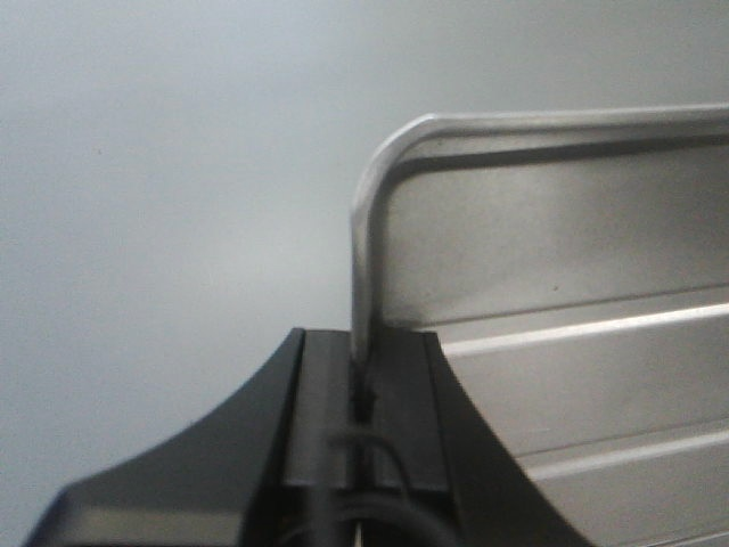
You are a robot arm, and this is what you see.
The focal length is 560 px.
Point (566, 496) is at a depth of 0.167 meters.
Between point (218, 499) and the tray seen at (570, 296), the more distant from the lens is the tray seen at (570, 296).
The distance from the camera to point (456, 299) is 0.150 meters.
In camera coordinates, point (256, 415) has a depth of 0.084 meters.
The estimated depth of point (676, 446) from the camera is 0.172 meters.
